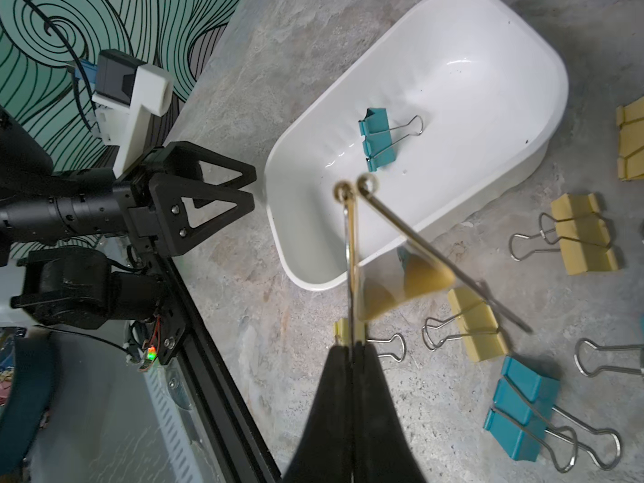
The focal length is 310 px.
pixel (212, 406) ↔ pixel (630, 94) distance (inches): 20
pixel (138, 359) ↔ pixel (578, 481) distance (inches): 22
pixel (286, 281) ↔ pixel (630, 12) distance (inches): 15
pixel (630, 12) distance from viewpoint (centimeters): 21
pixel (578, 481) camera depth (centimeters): 17
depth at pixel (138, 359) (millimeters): 527
